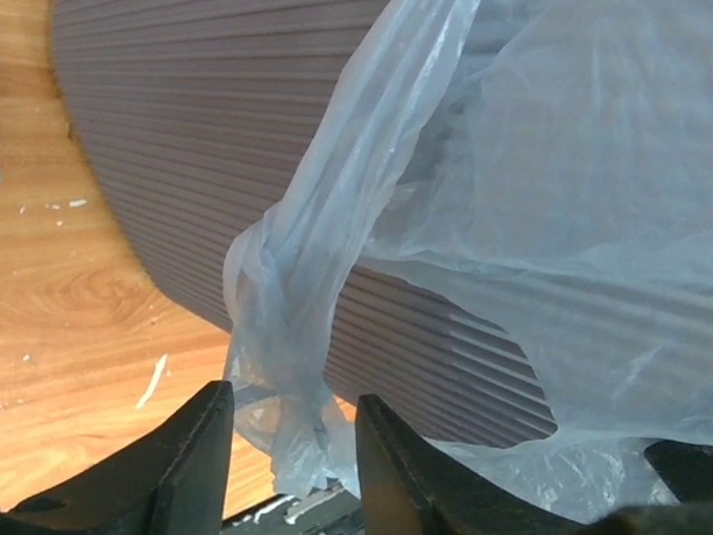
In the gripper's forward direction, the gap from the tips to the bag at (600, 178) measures 0.5 cm.
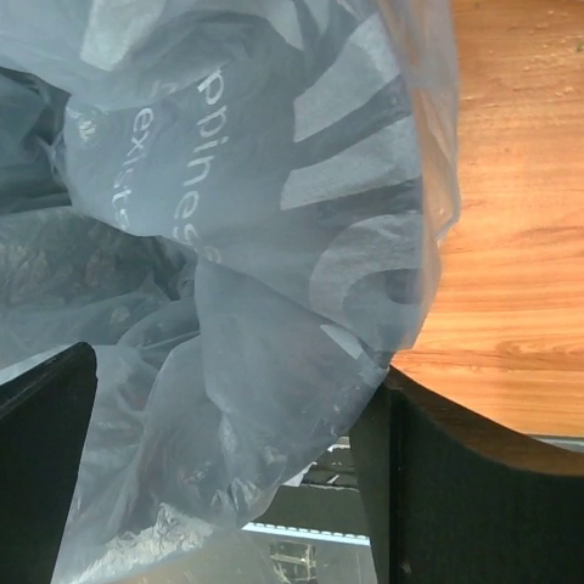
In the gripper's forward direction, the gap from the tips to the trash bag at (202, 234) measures 0.5 cm.
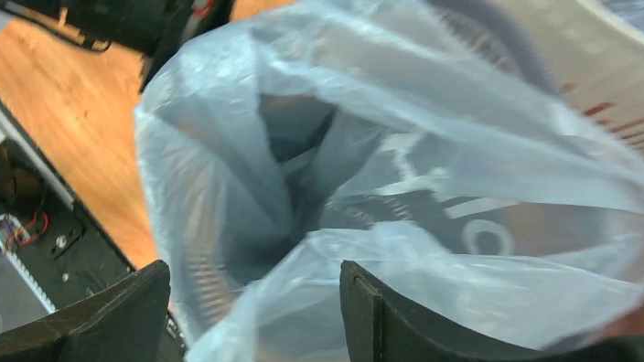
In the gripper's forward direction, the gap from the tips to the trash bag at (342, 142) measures 17.2 cm.
